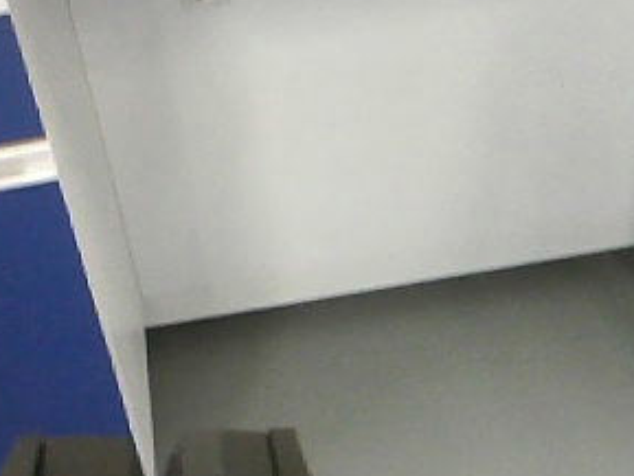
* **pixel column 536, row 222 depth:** 140 centimeters
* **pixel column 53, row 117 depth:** 85 centimeters
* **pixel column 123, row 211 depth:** 128 centimeters
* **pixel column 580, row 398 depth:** 127 centimeters
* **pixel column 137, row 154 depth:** 124 centimeters
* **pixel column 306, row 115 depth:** 125 centimeters
